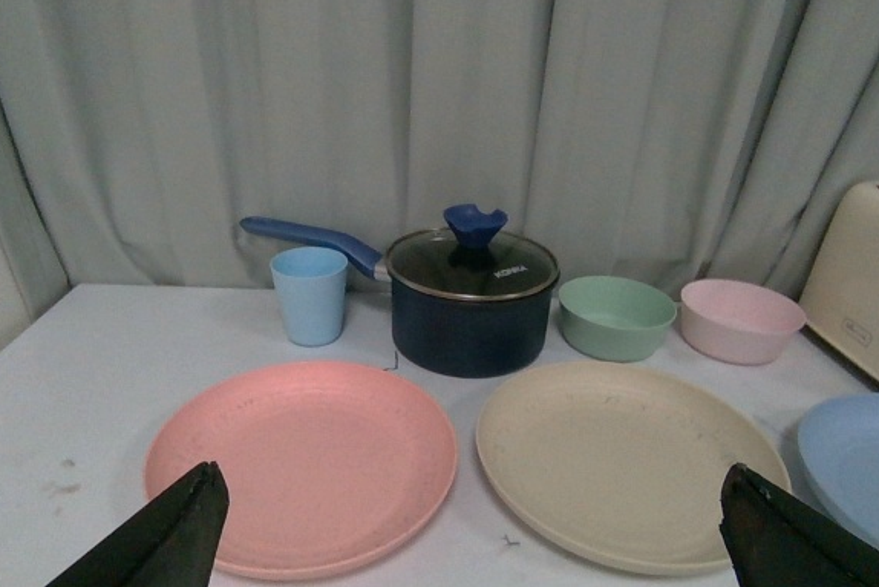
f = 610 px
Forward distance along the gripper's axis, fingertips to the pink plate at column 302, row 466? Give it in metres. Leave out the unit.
0.282
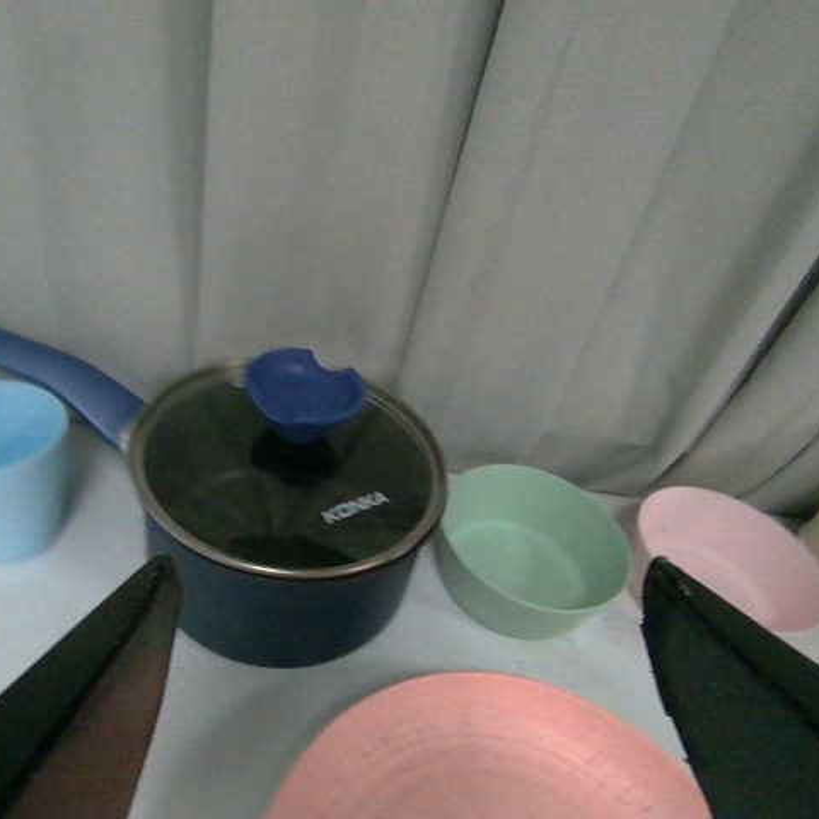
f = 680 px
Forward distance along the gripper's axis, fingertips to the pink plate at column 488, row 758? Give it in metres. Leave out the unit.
0.125
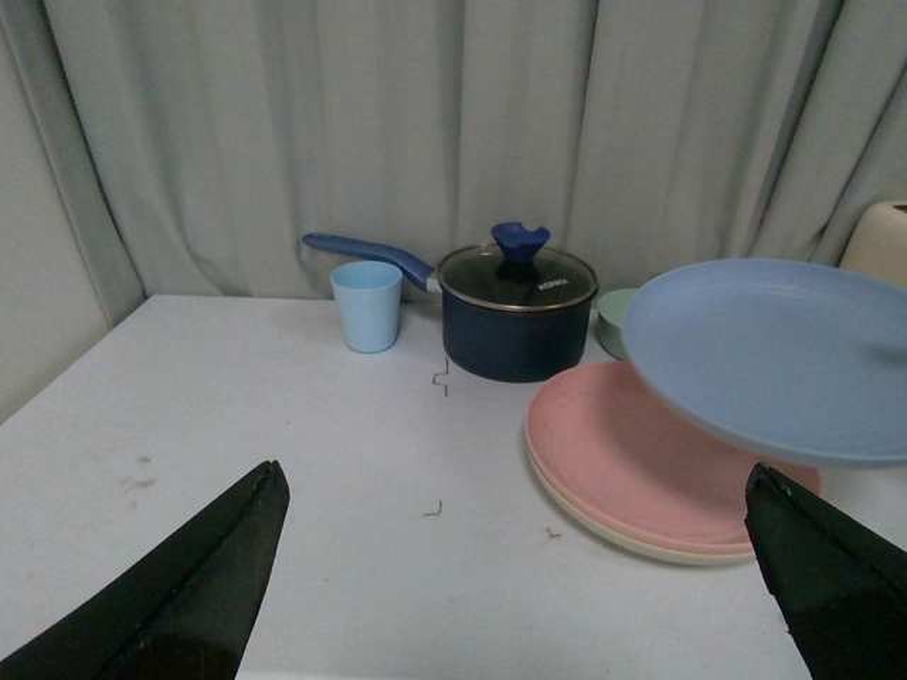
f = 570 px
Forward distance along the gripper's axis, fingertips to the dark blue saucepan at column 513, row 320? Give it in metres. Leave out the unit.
0.400
